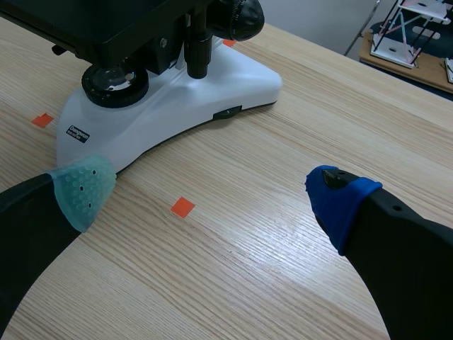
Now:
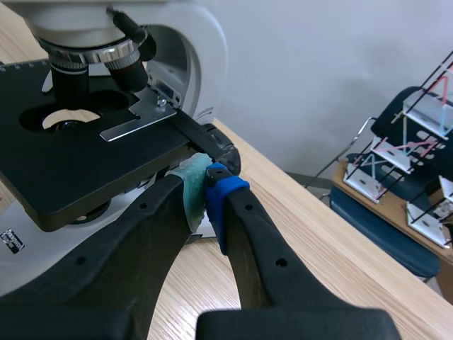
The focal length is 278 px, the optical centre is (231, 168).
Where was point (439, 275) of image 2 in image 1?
out of view
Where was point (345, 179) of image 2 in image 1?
[373, 51]
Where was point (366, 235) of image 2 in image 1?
hidden
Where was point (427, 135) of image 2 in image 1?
out of view
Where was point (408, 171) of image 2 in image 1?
[445, 18]
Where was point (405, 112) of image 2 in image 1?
out of view
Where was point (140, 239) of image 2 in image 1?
on the gripper
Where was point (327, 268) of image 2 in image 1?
[370, 115]
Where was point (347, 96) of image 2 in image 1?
out of view
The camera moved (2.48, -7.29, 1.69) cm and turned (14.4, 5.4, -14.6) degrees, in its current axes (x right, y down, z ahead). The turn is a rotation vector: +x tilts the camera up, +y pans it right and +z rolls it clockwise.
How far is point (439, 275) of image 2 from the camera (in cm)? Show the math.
In image 1: out of view, so can't triangulate
Estimated depth ≈ 104.7 cm
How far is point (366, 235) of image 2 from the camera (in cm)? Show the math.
In image 1: hidden, so can't triangulate
Estimated depth ≈ 93.8 cm
